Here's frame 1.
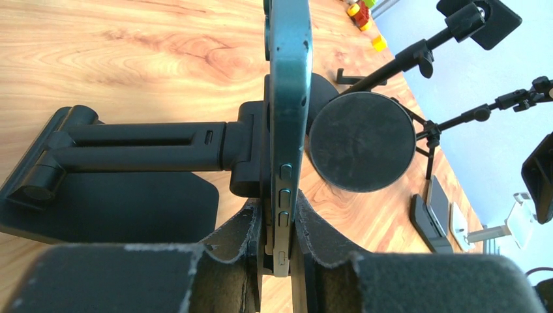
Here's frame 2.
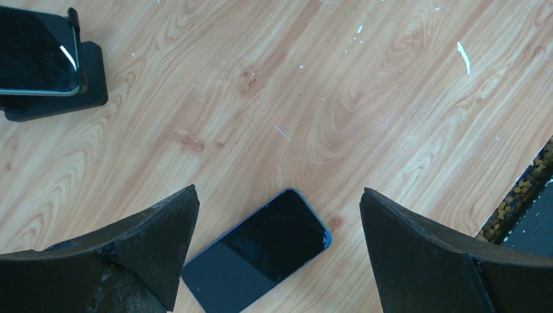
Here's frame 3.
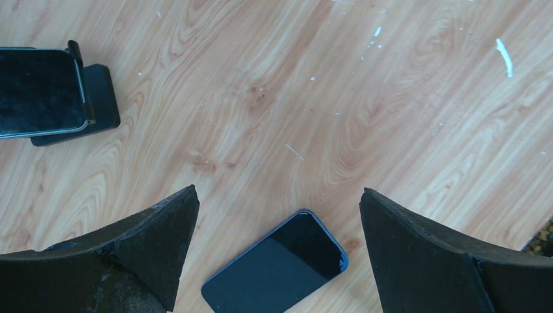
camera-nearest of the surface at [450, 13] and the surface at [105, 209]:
The surface at [450, 13].
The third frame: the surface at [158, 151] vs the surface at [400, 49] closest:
The surface at [400, 49].
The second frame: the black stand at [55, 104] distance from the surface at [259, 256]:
11 inches.
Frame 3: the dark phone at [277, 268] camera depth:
11 inches.
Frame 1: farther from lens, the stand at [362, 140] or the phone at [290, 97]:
The stand.
